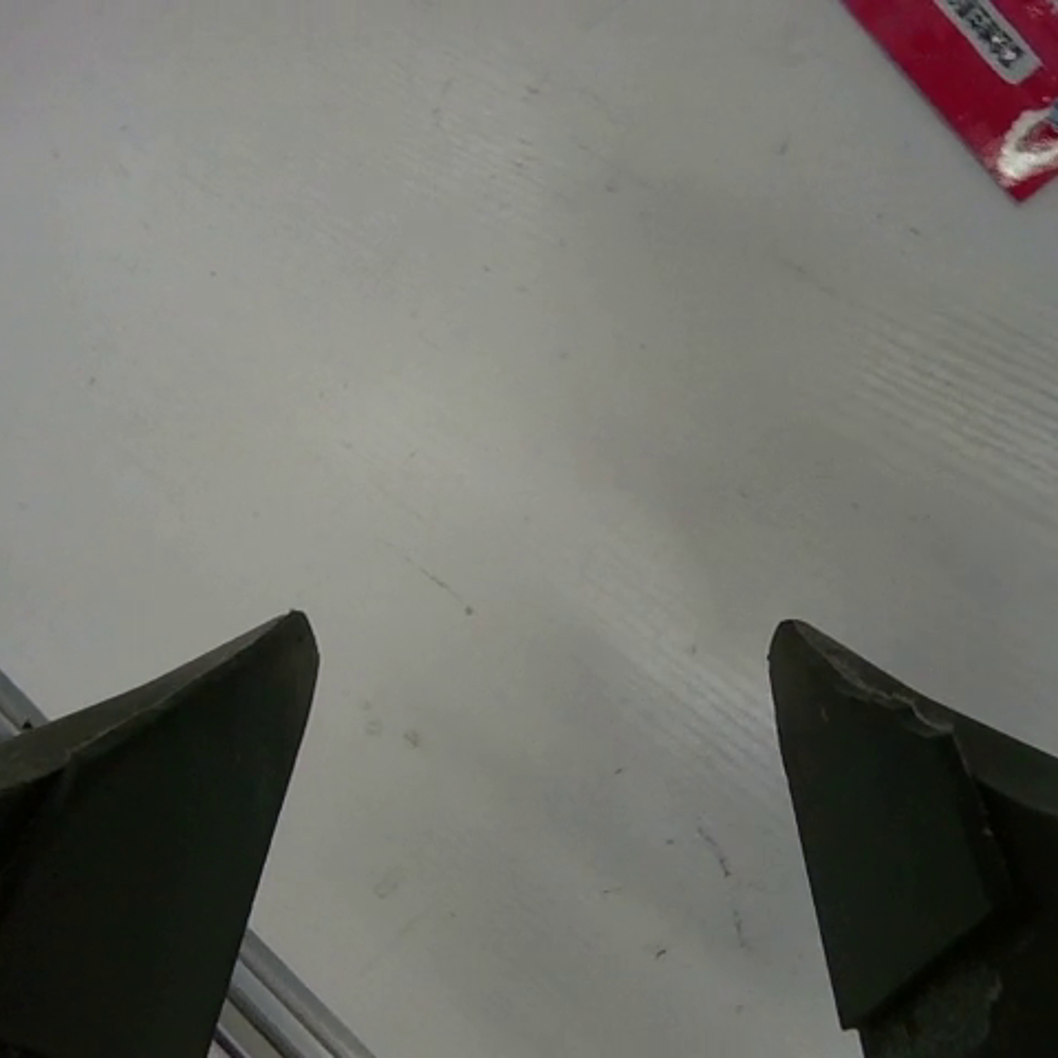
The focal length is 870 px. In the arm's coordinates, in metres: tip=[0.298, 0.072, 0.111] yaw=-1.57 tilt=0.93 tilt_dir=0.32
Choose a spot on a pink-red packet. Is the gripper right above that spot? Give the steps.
Pink-red packet: at (1030, 78)
Going straight down, the gripper lands at: (693, 594)
Gap right in the picture ~ 0.081 m
Gap up in the picture ~ 0.125 m
Picture right, in the arm's axes = (cos(yaw), sin(yaw)) = (cos(-1.57), sin(-1.57)) = (0.001, -1.000)
Picture up, in the arm's axes = (-sin(yaw), cos(yaw)) = (1.000, 0.001)
Move = gap right * picture right + gap up * picture up = 0.081 * (0.001, -1.000) + 0.125 * (1.000, 0.001) = (0.125, -0.081) m
Target = tip + move = (0.298, 0.072) + (0.125, -0.081) = (0.423, -0.009) m
Distance to move = sqrt(0.125**2 + (-0.081)**2) = 0.149 m
Lined up (within 0.02 m)? 0.149 >= 0.02, so no
